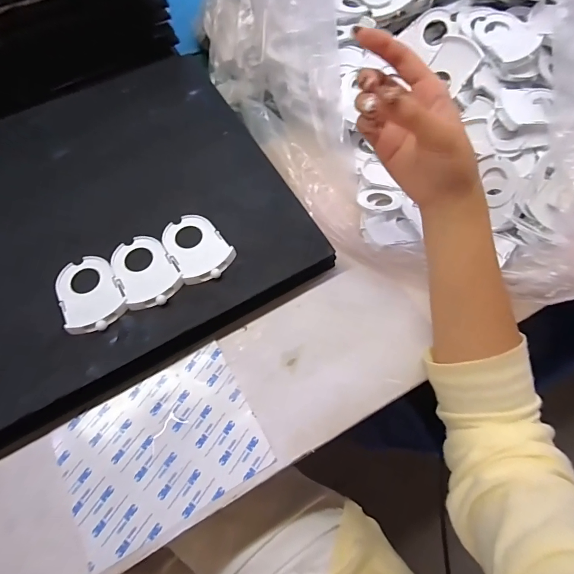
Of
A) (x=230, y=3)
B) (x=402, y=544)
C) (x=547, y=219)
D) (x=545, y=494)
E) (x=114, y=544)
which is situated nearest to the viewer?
(x=545, y=494)

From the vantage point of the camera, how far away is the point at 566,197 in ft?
1.267

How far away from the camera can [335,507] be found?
48.9 centimetres

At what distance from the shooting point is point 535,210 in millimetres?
416

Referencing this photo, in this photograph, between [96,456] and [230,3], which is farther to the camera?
[230,3]

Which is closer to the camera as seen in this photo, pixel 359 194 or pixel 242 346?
pixel 242 346

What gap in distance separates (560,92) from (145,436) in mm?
572

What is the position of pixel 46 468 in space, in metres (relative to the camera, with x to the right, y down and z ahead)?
(-0.222, 0.168, 0.345)

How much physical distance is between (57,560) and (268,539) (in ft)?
0.743

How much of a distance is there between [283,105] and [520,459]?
0.457m

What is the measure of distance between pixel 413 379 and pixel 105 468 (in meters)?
0.306

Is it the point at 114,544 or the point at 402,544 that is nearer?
the point at 114,544

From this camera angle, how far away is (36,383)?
0.353 m

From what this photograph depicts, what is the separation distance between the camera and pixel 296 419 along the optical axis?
36.2 cm

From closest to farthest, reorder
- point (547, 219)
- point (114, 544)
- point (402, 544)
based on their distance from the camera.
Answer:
point (114, 544) → point (547, 219) → point (402, 544)

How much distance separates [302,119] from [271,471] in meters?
0.402

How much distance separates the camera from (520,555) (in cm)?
24.0

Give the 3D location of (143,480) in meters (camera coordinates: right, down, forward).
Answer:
(-0.132, 0.177, 0.342)

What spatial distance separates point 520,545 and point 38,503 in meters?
0.387

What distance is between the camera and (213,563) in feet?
1.511

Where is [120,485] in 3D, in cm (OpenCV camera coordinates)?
(-15.1, 18.1, 34.0)

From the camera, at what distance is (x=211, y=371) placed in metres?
0.381

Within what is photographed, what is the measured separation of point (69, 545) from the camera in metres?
0.320
